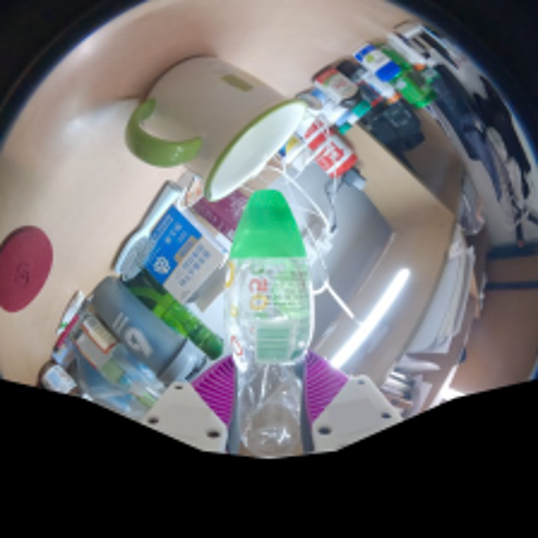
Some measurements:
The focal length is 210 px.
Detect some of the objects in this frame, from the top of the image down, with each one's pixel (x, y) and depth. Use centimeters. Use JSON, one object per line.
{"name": "red and white box", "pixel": [335, 157], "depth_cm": 44.9}
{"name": "blue and white box", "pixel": [183, 255], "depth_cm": 32.4}
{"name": "white brush", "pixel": [130, 260], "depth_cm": 27.6}
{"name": "gray bottle", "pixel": [154, 344], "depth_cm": 26.6}

